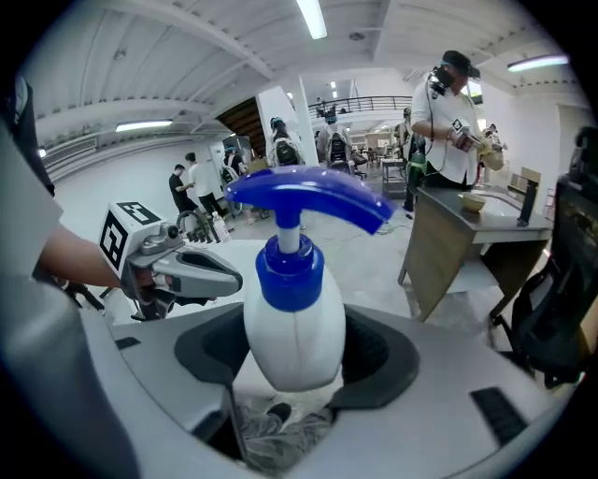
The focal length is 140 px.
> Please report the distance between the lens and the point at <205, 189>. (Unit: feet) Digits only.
8.5
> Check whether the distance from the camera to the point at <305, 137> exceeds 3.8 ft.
Yes.
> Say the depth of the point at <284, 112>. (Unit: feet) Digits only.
11.0
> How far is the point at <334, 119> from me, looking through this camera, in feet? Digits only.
5.8
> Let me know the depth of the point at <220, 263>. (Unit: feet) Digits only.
0.6
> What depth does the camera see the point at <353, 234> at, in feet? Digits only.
5.7
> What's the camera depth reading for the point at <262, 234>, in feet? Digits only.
7.4
